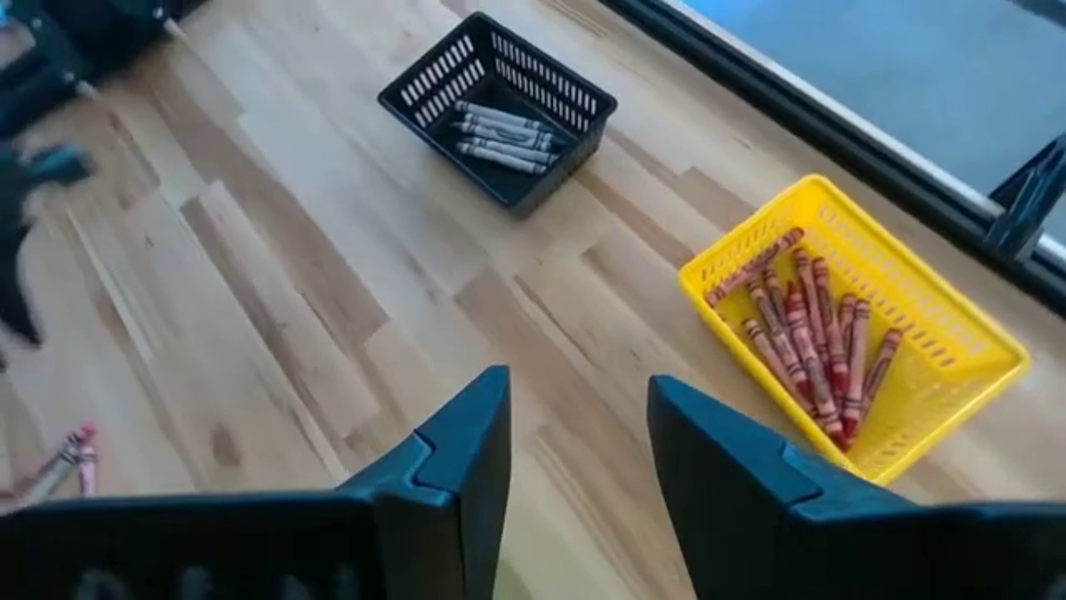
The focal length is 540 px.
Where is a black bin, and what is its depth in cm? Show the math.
Pixel: (483, 67)
Opposite edges: (453, 162), (545, 53)
Size in the image = √((545 - 453)² + (162 - 53)²) = 143 px
Actual size ≈ 11.2 cm
Depth = focal length · actual size / size in the image = 540 · 11.2 / 143 = 42.3 cm
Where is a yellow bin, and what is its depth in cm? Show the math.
Pixel: (960, 360)
Opposite edges: (756, 213), (950, 431)
Size in the image = √((950 - 756)² + (431 - 213)²) = 292 px
Actual size ≈ 15.3 cm
Depth = focal length · actual size / size in the image = 540 · 15.3 / 292 = 28.3 cm
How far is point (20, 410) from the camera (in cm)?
43.4
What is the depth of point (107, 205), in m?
0.499
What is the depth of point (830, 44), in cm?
144.1
